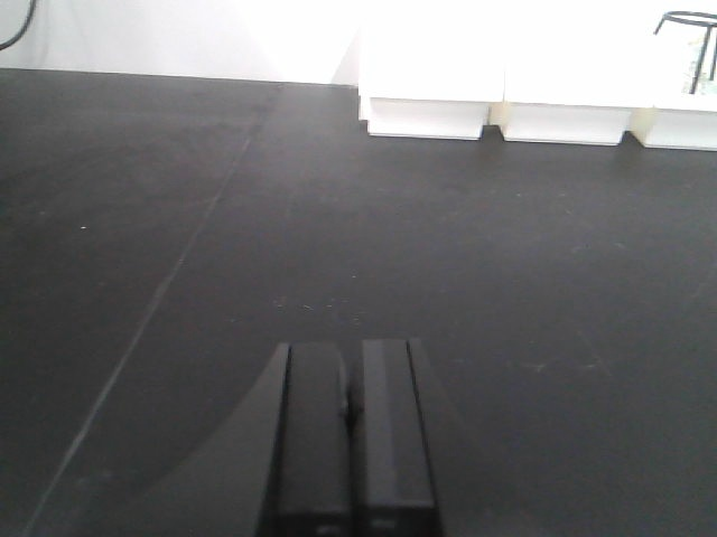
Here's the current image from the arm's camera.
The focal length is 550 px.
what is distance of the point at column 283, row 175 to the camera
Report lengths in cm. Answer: Approximately 55.4 cm.
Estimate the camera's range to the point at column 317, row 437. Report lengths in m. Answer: The depth is 0.085 m.
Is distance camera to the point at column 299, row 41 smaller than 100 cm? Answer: yep
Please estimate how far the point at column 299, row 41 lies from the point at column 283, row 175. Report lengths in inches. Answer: 13.3 in
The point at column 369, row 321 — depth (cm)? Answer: 36.7 cm, roughly.
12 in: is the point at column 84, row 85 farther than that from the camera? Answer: yep
